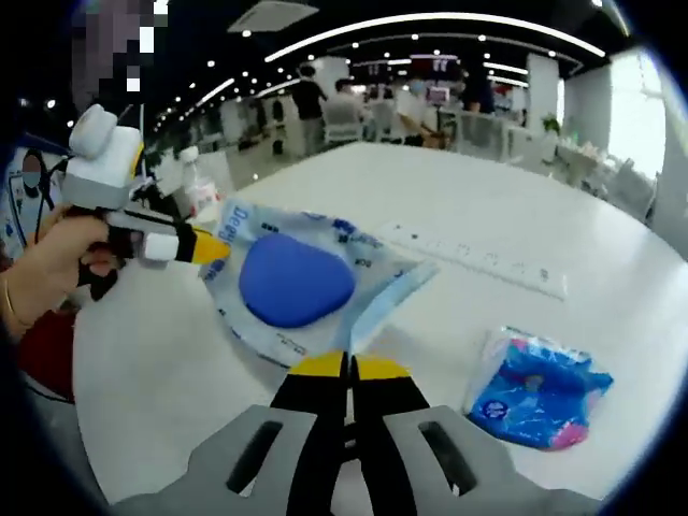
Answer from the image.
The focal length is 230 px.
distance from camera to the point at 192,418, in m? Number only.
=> 0.126
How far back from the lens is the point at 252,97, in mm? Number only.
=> 3969
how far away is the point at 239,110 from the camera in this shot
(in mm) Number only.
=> 3928
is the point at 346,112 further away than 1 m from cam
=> Yes.
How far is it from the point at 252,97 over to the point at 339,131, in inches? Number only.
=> 127.1
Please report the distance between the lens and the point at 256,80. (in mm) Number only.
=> 3843
